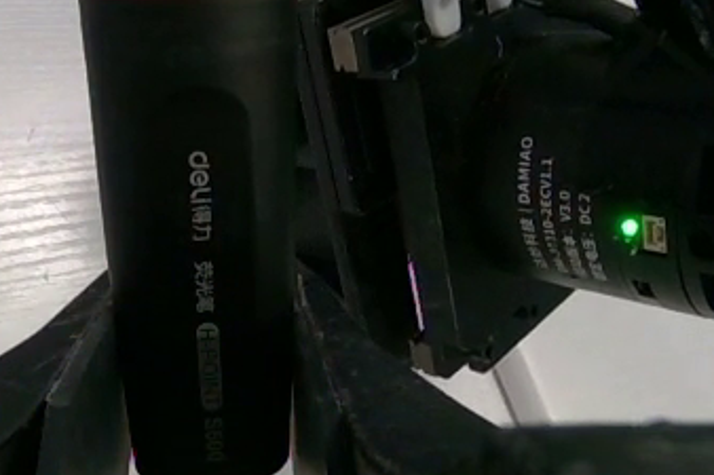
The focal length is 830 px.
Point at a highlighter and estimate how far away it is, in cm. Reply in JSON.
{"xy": [193, 250], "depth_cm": 10.9}
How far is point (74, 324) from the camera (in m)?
0.111
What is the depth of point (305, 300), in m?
0.128
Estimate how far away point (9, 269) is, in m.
0.250
